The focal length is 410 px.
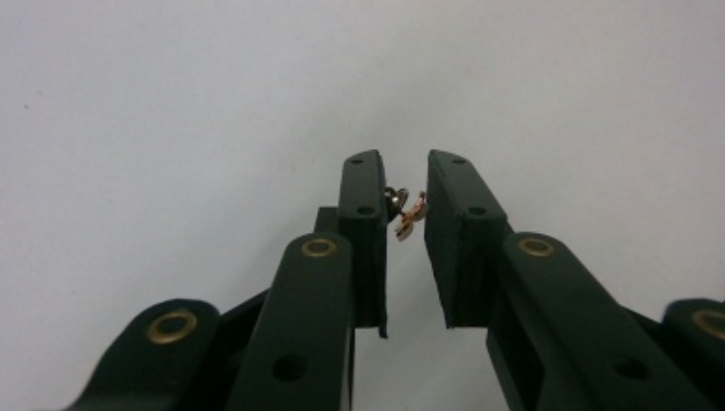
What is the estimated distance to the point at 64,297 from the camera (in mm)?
159

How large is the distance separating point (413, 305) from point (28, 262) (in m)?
0.153

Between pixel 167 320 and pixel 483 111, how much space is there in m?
0.128

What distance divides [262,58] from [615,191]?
0.144m

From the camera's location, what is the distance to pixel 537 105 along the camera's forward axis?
0.487 ft

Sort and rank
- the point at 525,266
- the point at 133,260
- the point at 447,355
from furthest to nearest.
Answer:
the point at 133,260
the point at 447,355
the point at 525,266

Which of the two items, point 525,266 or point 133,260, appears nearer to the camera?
point 525,266

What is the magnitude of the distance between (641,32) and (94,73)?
22.3 cm

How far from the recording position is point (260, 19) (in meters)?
0.171

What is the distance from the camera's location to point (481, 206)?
82 millimetres

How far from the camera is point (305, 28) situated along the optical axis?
16.7 centimetres

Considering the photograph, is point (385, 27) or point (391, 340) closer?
point (391, 340)

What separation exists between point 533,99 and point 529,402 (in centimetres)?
11.5

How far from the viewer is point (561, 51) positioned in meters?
0.151

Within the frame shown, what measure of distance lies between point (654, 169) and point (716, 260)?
0.036 meters

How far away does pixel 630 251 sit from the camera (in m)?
0.135

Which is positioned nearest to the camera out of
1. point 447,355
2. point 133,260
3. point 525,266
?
point 525,266

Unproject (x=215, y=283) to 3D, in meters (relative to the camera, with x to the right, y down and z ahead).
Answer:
(-0.054, 0.029, 0.152)

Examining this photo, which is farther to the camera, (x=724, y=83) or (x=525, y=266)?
(x=724, y=83)

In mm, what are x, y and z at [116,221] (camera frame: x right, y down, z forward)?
(-97, 6, 163)

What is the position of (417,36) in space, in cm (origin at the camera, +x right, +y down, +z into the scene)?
(2.2, -6.7, 16.0)

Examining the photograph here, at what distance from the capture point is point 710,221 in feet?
0.437

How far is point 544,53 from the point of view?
0.152 meters
